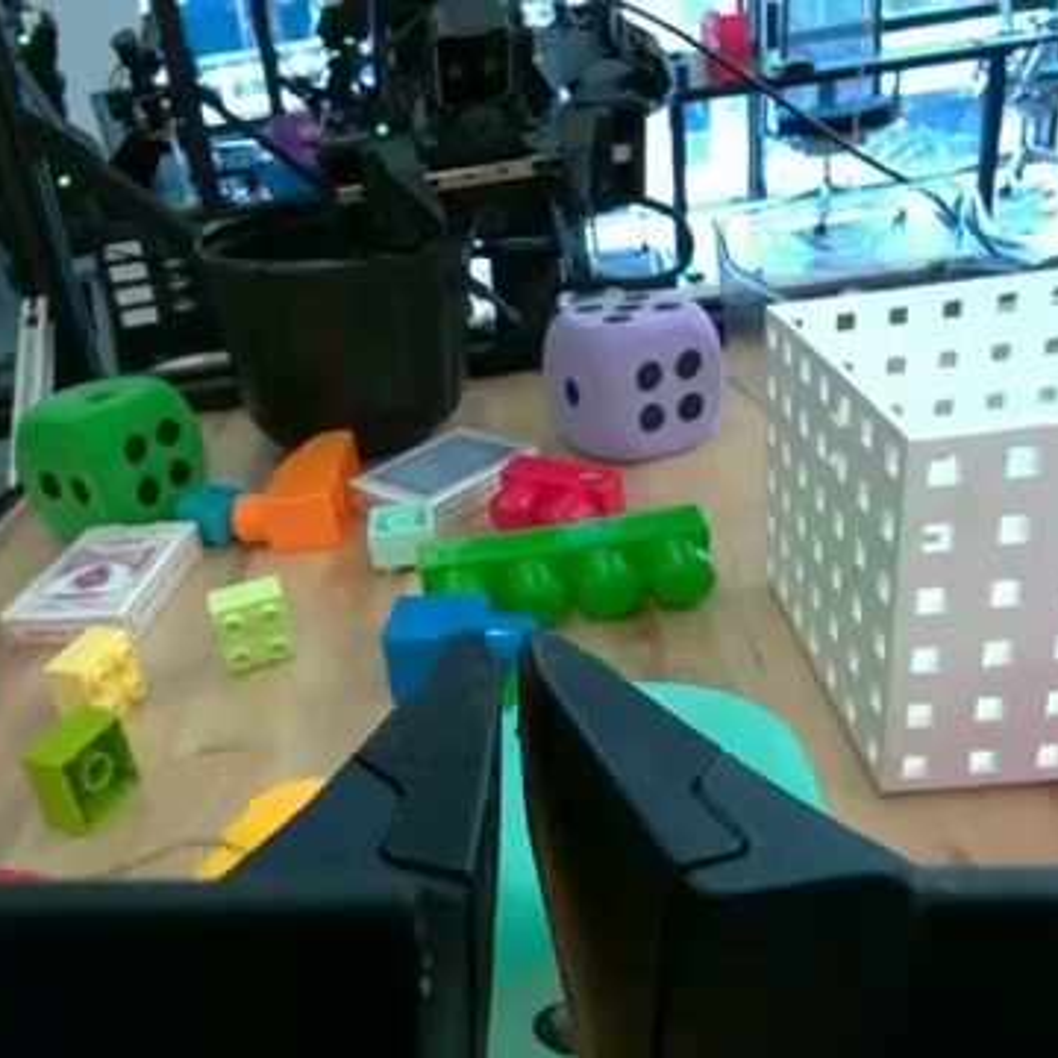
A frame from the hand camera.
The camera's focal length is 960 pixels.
1. For a viewer looking at a mirror reflection of this photo, which item sits on the right-hand side, the purple die at (633,374) or the green die at (110,448)?
The green die
2. After a left-right flip of the image, is the purple die at (633,374) to the right or left of the green die at (110,448)?
Left
